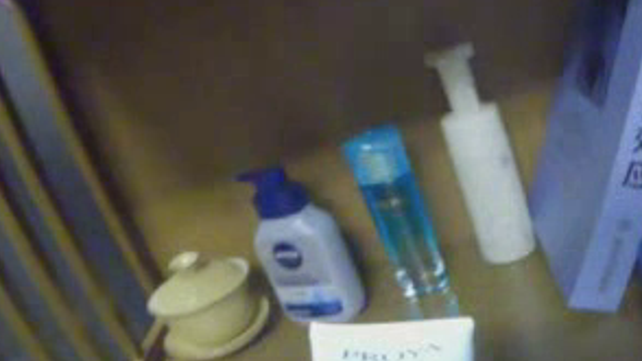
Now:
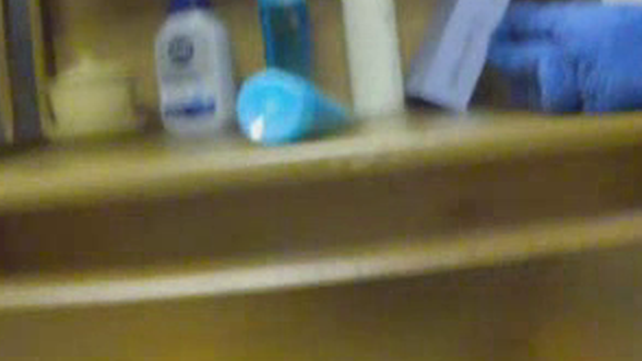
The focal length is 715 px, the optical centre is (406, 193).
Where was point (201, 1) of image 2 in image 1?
[294, 197]
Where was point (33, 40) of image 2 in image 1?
[116, 229]
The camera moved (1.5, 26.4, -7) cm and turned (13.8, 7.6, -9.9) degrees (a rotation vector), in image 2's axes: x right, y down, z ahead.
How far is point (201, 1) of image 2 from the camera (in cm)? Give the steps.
Match in image 1: (294, 197)
Lens distortion: too large to triangulate
Depth by eye ≈ 52.0 cm
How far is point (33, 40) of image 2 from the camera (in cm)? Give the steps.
Match in image 1: (116, 229)
Lens distortion: too large to triangulate
Depth by eye ≈ 55.5 cm
